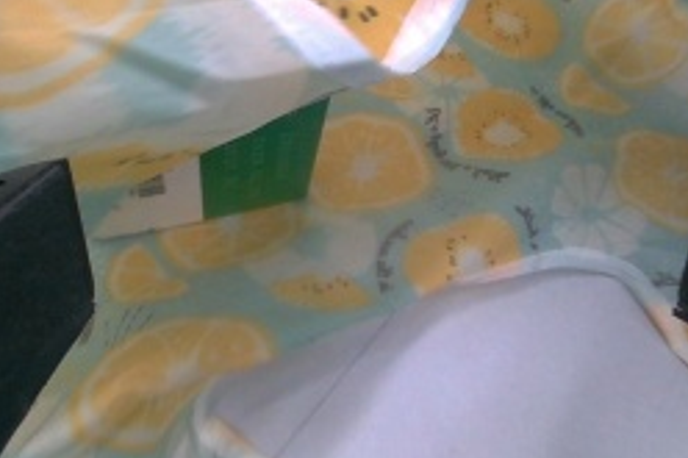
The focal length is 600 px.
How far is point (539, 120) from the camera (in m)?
0.252
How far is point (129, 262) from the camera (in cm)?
19.7
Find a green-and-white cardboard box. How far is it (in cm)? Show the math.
Position in the image: (251, 176)
Endpoints: (120, 235), (317, 145)
Span in pixels = sqrt((317 - 120)^2 + (235 - 145)^2) = 217 px
Actual span: about 7.2 cm
Depth = focal length * actual span / span in pixels = 600 * 7.2 / 217 = 19.9 cm
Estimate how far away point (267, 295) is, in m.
0.192
